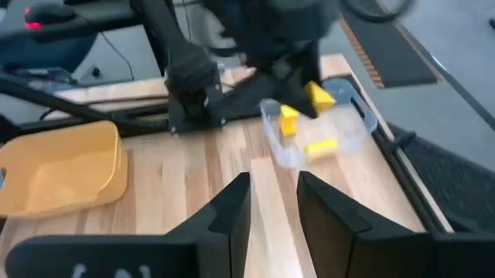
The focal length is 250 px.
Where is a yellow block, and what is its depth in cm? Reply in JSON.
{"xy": [323, 101], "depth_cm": 29.4}
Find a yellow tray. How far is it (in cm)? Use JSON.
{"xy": [64, 165], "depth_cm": 50.7}
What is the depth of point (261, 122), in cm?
57.4
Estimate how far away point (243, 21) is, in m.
0.24
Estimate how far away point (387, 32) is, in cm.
246.0
